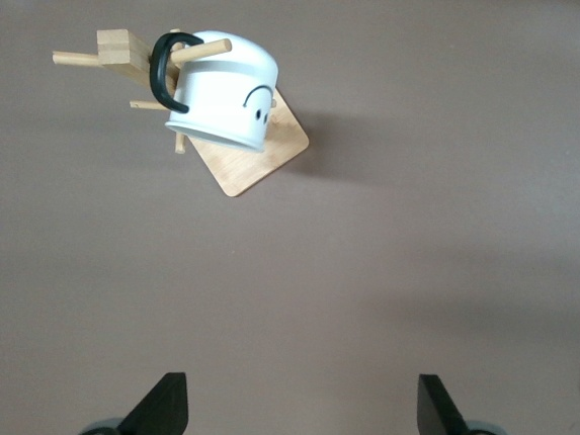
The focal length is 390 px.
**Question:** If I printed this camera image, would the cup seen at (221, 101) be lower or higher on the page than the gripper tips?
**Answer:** higher

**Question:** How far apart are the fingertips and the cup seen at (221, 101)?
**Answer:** 0.27 m

